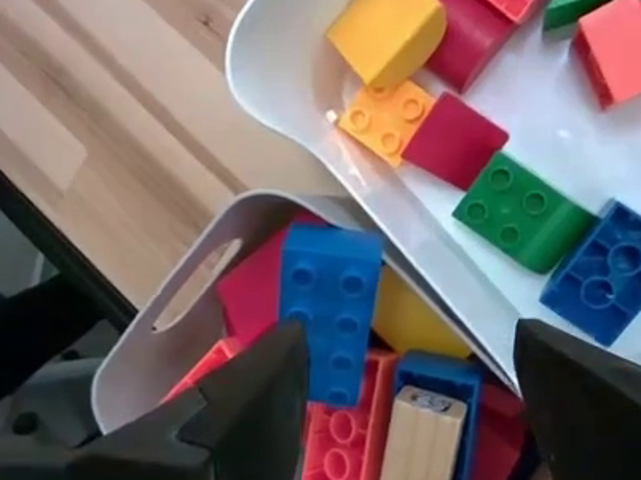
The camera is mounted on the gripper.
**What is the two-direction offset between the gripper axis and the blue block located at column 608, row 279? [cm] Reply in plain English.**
The sideways and vertical offset from the gripper's axis to the blue block located at column 608, row 279 is 7.9 cm to the right and 2.3 cm down.

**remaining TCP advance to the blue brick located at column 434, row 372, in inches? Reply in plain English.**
The remaining forward travel before the fingers are even with the blue brick located at column 434, row 372 is 3.0 in.

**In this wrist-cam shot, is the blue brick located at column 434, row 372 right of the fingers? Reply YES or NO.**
YES

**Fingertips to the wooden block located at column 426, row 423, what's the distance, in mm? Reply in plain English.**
The Euclidean distance from the gripper fingertips to the wooden block located at column 426, row 423 is 90 mm.

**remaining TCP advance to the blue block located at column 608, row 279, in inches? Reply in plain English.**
The remaining forward travel before the fingers are even with the blue block located at column 608, row 279 is 3.5 in.

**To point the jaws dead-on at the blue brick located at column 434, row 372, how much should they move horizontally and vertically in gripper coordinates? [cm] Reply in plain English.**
The alignment correction needed for the blue brick located at column 434, row 372 in gripper coordinates is 1.2 cm to the right and 5.7 cm down.

